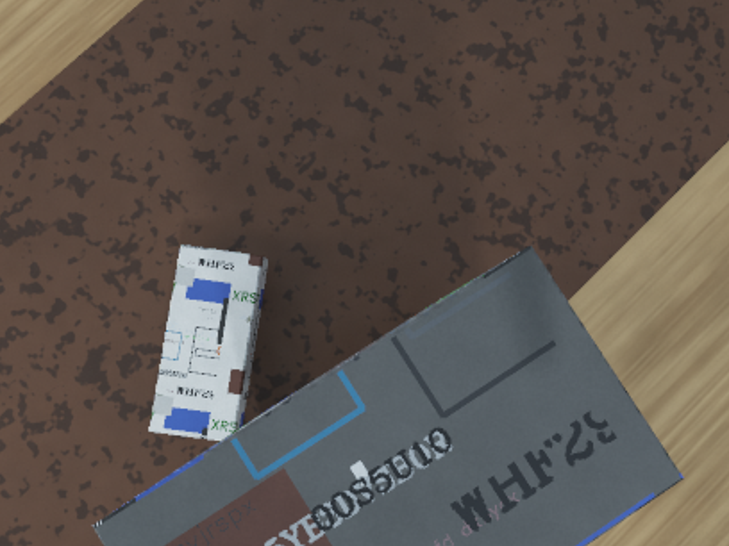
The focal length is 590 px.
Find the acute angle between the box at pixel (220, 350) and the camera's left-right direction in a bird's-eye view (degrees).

82

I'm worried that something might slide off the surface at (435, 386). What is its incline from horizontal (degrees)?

0

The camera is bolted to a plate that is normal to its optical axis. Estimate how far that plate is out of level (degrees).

6

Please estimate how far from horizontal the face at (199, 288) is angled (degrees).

0

